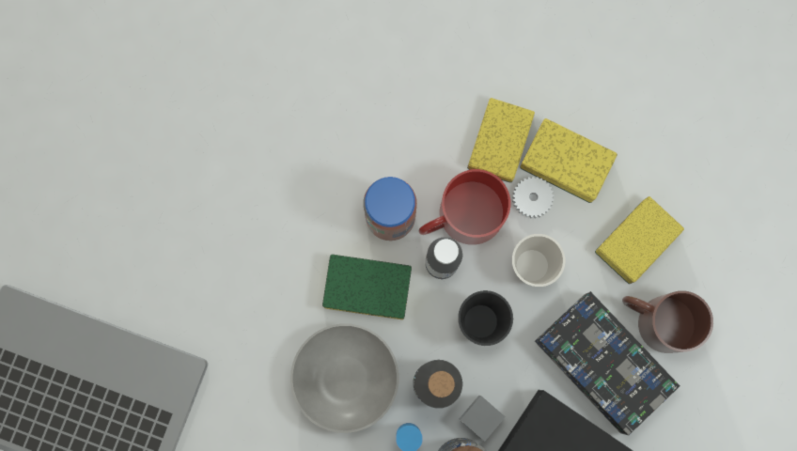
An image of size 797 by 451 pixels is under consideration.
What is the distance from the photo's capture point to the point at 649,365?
1527 mm

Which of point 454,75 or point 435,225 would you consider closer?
point 435,225

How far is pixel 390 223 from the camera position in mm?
1467

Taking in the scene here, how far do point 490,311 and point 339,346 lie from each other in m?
0.210

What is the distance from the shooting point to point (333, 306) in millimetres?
1562

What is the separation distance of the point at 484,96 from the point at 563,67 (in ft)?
0.390

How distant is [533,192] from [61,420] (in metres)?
0.708

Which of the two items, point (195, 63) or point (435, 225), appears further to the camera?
point (195, 63)

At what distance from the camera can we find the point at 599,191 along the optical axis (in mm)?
1580

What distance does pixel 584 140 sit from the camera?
5.209 feet

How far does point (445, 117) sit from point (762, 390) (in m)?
0.571

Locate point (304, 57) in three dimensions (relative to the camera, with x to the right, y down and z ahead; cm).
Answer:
(-13.2, -23.6, 164.0)

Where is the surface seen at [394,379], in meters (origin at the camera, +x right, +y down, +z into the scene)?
(-0.006, 0.205, 1.554)

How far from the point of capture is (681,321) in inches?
62.52

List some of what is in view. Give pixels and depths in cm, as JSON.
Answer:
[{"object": "block", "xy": [482, 417], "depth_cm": 153.3}, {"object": "sponge", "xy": [569, 161], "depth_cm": 158.4}]

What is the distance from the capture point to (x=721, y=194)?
1615 mm

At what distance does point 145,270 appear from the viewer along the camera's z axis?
63.00 inches
